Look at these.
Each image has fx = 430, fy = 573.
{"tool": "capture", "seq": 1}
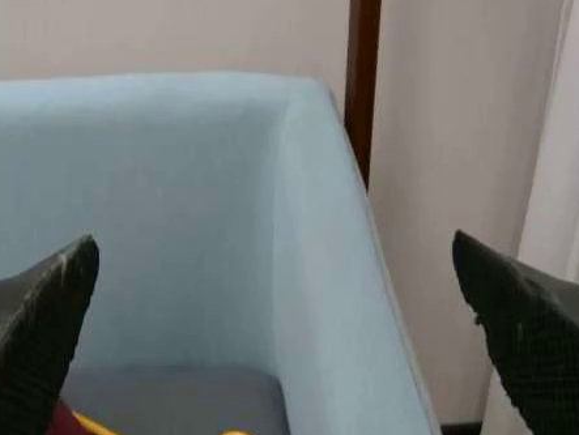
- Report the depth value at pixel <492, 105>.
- 0.886 m
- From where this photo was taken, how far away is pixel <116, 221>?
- 0.634 m
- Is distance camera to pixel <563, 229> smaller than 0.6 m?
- no
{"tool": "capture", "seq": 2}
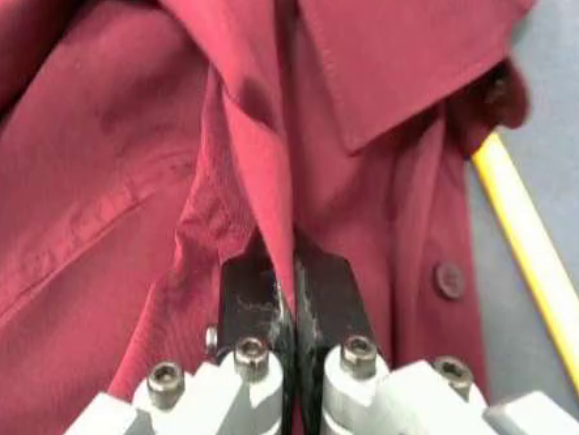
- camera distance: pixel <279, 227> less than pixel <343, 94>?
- yes
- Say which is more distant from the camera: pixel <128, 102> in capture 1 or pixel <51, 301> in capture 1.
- pixel <128, 102> in capture 1
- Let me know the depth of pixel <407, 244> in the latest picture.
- 0.154 m
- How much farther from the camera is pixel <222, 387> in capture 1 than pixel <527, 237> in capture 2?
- 0.457 m
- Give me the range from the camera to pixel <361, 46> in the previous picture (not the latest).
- 0.677 m
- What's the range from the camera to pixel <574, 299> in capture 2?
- 0.167 m
